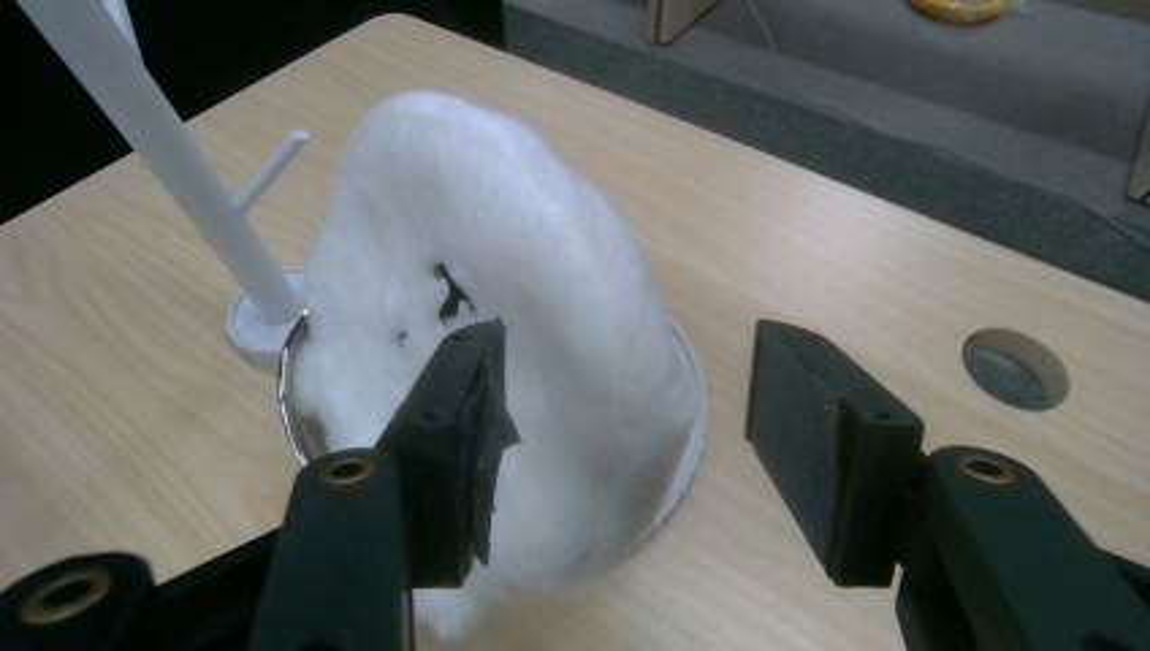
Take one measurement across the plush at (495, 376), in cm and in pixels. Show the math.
Actual span: about 14.1 cm
Endpoints: (352, 136), (608, 565)
Span in the image = sqrt((608 - 352)^2 + (565 - 136)^2) = 500 px
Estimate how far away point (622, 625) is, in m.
0.23
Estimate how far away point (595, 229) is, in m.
0.13
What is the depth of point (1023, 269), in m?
0.34
